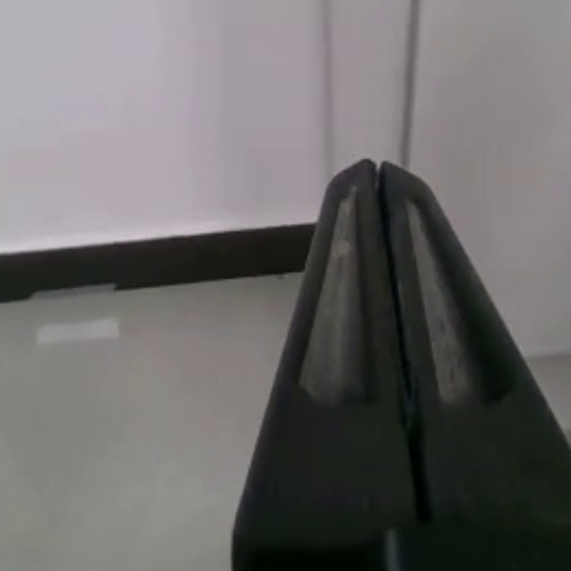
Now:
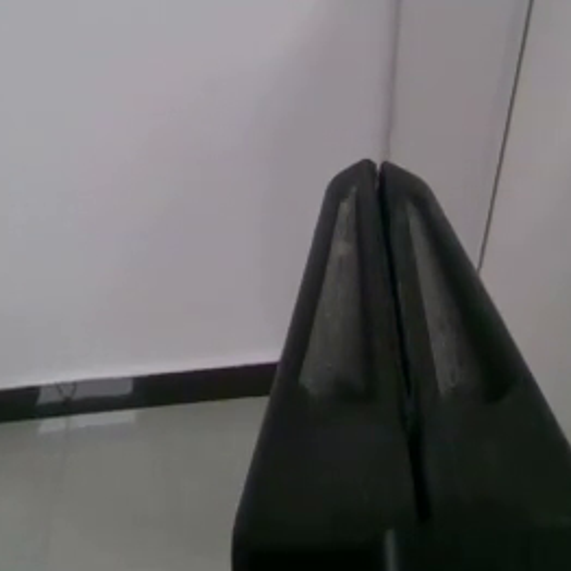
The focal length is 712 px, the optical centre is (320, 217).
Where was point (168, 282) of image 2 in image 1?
[78, 115]
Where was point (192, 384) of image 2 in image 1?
[116, 267]
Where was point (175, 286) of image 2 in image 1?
[87, 123]
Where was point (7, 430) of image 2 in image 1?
out of view
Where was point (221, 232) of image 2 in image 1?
[140, 38]
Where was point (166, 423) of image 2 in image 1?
[82, 312]
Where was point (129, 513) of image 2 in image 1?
[28, 410]
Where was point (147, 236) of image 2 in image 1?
[45, 43]
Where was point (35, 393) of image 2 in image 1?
out of view
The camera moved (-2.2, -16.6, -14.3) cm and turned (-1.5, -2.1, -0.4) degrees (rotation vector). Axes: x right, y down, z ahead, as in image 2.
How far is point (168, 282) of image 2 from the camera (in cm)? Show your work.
In image 1: (78, 115)
Lens distortion: small
Corrected for the turn = (78, 115) rotated by (1.5, 2.1, 0.4) degrees = (107, 96)
Parallax in y = 96 - 282 = -186 px
Pixels from centre = 96 - 217 = -121 px
Depth = (focal length * move down - pixels from centre * move ahead) / parallax = (712 * (-16.6) - (-121) * (-14.3)) / (-186) = (-11819.2 - 1730.3) / (-186) = -13549.5 / (-186) = 72.8 cm
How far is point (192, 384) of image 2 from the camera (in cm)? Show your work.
In image 1: (116, 267)
Lens distortion: small
Corrected for the turn = (116, 267) rotated by (1.5, 2.1, 0.4) degrees = (144, 247)
Parallax in y = 247 - 384 = -137 px
Pixels from centre = 247 - 217 = 30 px
Depth = (focal length * move down - pixels from centre * move ahead) / parallax = (712 * (-16.6) - 30 * (-14.3)) / (-137) = (-11819.2 - (-429)) / (-137) = -11390.2 / (-137) = 83.1 cm
